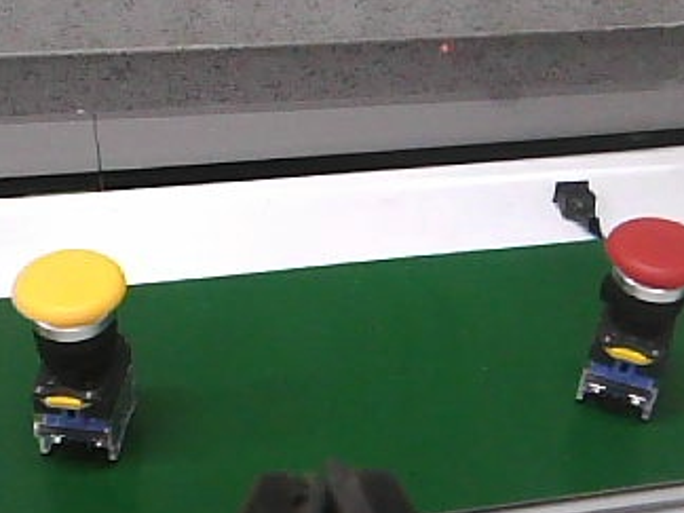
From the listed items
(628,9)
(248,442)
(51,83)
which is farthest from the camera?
(628,9)

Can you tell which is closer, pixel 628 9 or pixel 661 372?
pixel 661 372

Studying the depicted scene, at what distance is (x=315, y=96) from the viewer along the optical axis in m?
0.626

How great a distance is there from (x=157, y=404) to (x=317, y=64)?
10.64 inches

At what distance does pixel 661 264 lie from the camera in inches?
14.85

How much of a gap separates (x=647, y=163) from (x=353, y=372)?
0.346 m

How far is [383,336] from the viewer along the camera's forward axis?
0.450 metres

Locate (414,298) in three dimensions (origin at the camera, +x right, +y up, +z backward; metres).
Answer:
(0.033, -0.019, -0.471)

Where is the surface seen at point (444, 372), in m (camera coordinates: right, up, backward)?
(0.043, -0.049, -0.433)

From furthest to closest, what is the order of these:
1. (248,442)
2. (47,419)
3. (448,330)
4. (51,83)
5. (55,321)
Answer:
(51,83), (448,330), (248,442), (47,419), (55,321)

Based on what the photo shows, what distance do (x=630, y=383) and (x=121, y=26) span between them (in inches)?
14.29

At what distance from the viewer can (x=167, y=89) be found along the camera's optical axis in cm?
60.5

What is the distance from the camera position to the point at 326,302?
1.529 ft

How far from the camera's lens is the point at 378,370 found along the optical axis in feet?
1.422

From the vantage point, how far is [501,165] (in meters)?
0.683

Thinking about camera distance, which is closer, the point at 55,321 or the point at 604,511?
the point at 55,321

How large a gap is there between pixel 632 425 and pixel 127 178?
364 mm

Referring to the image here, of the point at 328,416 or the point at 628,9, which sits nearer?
the point at 328,416

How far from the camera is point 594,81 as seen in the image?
657 millimetres

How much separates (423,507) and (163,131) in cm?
33.5

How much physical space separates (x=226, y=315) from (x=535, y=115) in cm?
30.5

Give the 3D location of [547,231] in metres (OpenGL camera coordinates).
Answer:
(0.124, 0.015, -0.630)

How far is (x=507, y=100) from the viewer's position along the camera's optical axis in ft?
2.179
